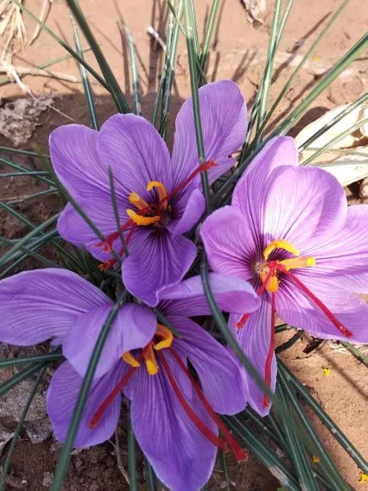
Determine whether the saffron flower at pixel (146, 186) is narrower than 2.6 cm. No.
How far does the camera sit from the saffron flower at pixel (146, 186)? 17.7 cm.
